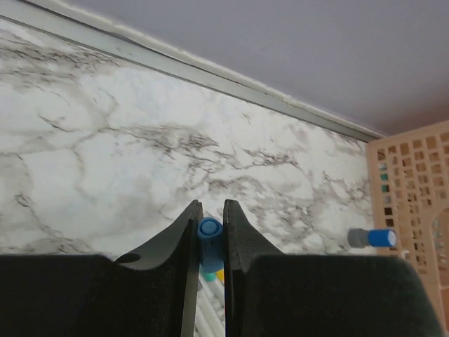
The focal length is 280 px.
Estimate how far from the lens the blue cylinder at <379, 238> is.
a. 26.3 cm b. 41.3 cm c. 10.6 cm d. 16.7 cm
b.
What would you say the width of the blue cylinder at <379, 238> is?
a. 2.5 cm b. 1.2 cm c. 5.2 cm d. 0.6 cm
a.
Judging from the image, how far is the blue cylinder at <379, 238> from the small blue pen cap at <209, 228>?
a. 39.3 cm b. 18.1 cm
a.
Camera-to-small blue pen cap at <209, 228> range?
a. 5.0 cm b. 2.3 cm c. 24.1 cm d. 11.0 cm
d.
